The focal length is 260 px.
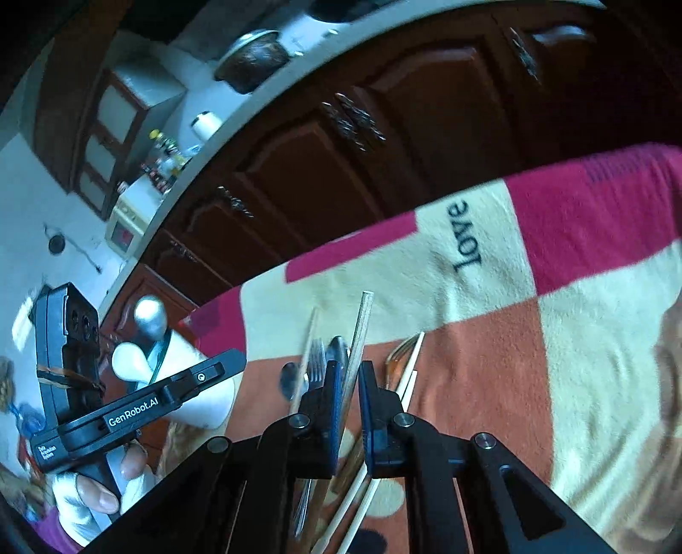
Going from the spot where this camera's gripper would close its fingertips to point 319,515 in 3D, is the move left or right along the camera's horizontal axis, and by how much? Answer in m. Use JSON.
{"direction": "left", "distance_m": 0.021}

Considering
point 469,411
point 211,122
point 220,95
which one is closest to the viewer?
point 469,411

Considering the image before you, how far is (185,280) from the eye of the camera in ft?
3.653

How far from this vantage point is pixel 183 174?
61.2 centimetres

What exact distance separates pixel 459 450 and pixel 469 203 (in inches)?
7.41

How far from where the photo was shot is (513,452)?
0.389ft

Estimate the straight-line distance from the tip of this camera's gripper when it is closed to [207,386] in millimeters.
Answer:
98

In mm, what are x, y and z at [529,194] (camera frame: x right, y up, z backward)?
(147, 86, -157)

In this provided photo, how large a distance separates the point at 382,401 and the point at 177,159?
1.185m

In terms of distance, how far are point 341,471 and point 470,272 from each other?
0.189 metres

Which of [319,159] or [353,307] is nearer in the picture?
[353,307]

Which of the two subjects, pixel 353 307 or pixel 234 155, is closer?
pixel 353 307

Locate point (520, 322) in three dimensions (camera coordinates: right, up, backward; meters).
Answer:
(0.128, -0.014, -0.159)

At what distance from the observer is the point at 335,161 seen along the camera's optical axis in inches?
22.39

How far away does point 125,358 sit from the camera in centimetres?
27.1

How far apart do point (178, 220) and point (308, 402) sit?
980mm

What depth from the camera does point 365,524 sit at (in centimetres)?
14.0

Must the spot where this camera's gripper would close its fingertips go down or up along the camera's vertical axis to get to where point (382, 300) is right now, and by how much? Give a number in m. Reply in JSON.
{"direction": "up", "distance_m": 0.039}

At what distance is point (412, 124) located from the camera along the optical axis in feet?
1.503

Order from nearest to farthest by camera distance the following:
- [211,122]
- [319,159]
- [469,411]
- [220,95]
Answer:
[469,411] → [319,159] → [211,122] → [220,95]

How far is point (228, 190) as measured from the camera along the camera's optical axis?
0.673 metres

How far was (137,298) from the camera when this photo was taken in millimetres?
1003

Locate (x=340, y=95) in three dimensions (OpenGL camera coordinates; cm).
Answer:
(-0.6, 43.8, -42.6)

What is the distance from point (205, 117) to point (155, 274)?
2.764 ft

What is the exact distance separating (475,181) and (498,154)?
0.096 m

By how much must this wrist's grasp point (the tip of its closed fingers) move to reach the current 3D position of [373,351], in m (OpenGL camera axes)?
(0.025, -0.007, -0.103)

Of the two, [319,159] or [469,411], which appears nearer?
[469,411]
